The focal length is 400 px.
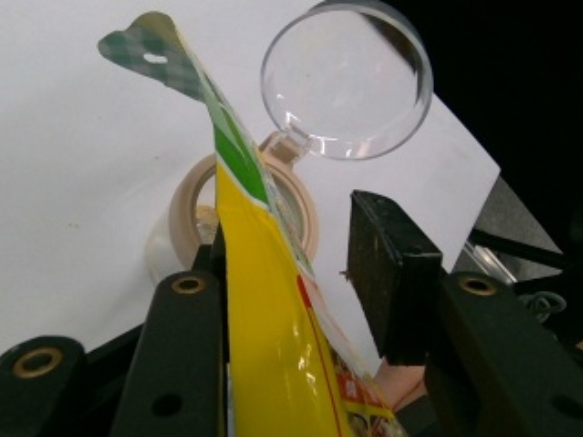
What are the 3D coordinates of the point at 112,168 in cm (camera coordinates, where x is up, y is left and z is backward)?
(3.5, 12.5, -26.8)

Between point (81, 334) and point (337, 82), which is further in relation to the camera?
point (81, 334)

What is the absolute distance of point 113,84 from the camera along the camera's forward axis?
0.287m

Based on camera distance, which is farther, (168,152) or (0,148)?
(168,152)

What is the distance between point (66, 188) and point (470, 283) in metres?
0.252

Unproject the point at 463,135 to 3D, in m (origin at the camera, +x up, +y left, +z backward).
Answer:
(0.096, -0.199, -0.470)

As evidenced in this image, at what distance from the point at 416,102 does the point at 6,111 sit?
0.251 m

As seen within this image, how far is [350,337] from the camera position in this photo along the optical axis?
1.044 ft

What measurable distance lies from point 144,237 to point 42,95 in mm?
120

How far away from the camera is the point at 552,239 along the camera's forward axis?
1.335m

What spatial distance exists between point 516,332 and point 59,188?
10.39 inches

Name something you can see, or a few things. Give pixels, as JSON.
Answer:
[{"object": "round jar", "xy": [195, 213]}, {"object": "pouch", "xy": [274, 328]}]

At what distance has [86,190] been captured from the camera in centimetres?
25.5

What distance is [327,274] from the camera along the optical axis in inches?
12.85

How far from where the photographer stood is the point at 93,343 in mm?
230

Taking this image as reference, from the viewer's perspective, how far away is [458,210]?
0.426m

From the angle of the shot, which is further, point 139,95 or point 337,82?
point 139,95

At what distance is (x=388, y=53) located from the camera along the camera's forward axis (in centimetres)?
17.2
